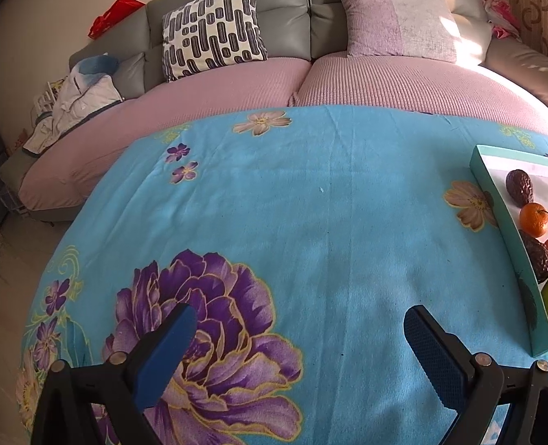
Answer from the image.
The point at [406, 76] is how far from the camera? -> 16.3 in
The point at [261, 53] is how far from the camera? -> 27.4 in
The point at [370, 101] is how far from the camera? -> 15.1 in
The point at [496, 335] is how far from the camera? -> 4.4 in
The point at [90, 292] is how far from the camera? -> 8.2 in
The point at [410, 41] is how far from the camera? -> 19.9 in
